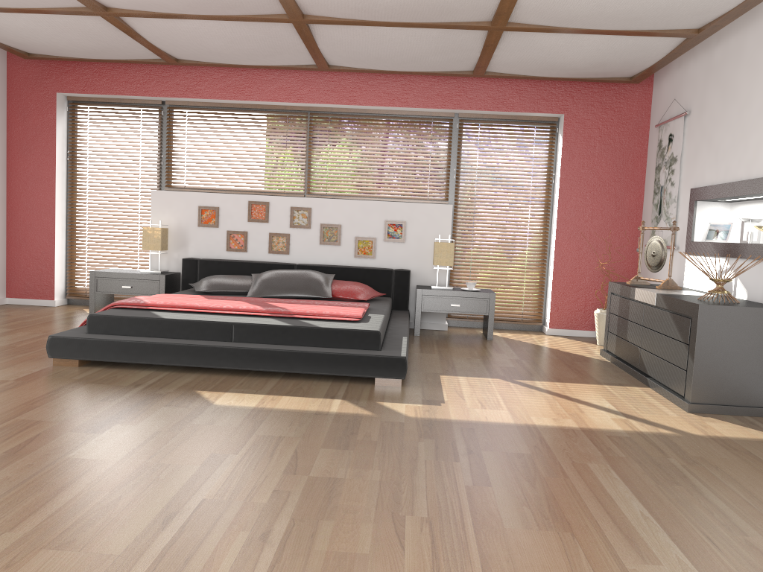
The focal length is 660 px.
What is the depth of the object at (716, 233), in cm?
492.1
